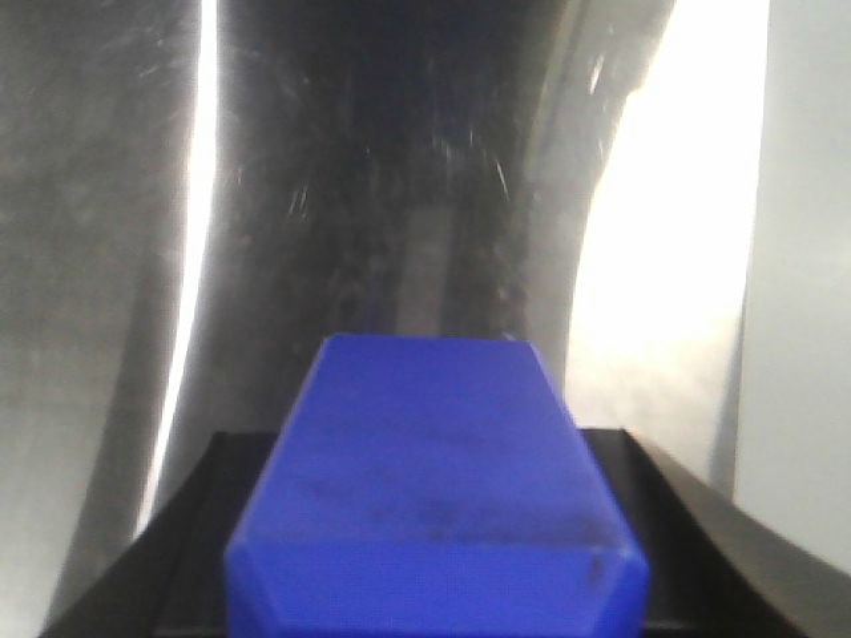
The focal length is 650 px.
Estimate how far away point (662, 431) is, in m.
0.243
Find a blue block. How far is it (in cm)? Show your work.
Location: (432, 499)
Edge pixels: (257, 487), (607, 487)
Span in the image = 607 - 257 = 350 px
Actual span ~ 4.0 cm
Depth = focal length * actual span / span in the image = 650 * 4.0 / 350 = 7.4 cm
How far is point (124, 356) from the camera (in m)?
0.235
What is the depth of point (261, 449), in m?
0.100
